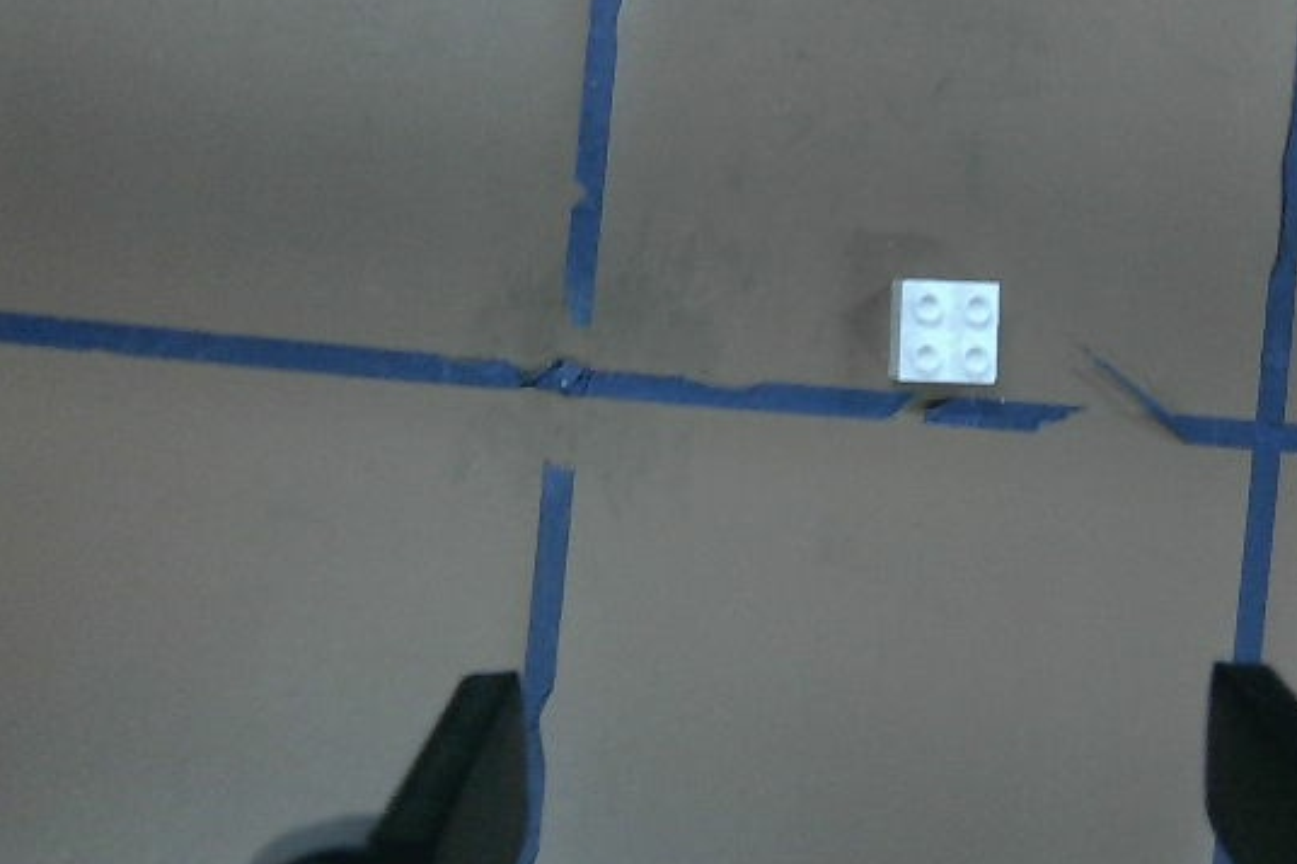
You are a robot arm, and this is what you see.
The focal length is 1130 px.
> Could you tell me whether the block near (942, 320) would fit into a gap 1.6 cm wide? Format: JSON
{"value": false}
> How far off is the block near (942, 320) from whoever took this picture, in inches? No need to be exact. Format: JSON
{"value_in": 14}
